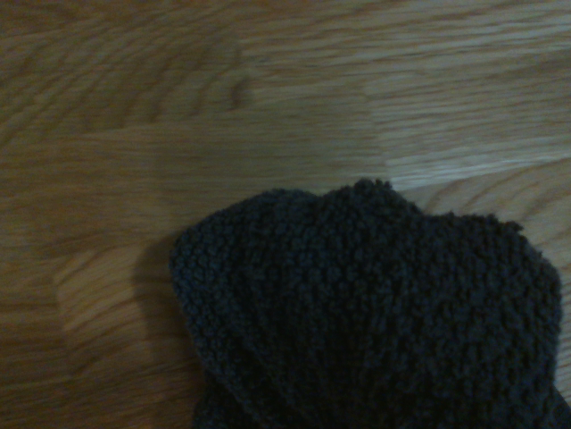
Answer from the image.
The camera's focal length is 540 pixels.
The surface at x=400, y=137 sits 9.2 in from the camera.
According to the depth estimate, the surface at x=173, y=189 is 8.8 in from the camera.
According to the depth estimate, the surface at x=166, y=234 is 8.7 in from the camera.
